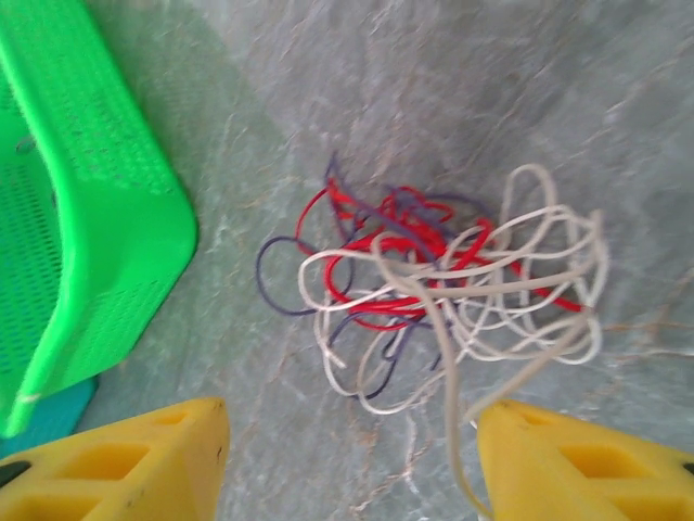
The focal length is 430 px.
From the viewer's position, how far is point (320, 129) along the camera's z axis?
0.23 metres

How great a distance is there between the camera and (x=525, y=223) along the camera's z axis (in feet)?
0.56

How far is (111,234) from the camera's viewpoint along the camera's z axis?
0.23 metres

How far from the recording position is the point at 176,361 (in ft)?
1.11

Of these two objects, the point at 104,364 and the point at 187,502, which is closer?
the point at 187,502

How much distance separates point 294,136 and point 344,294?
0.311 feet

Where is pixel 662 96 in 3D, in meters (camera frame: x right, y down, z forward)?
(0.103, -0.053, 0.139)

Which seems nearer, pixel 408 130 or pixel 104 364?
pixel 408 130

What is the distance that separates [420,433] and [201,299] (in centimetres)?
18.6

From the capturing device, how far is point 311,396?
249 mm

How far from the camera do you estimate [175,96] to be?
1.023 feet

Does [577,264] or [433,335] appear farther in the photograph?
[433,335]

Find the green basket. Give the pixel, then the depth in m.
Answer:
[87, 195], 0.216 m

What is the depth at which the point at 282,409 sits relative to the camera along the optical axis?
26.6 centimetres

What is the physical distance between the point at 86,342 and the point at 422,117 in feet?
0.86

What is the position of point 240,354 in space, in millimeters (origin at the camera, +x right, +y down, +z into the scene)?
(-76, 66, 288)

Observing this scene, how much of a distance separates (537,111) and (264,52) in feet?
0.54

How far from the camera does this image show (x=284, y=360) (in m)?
0.26
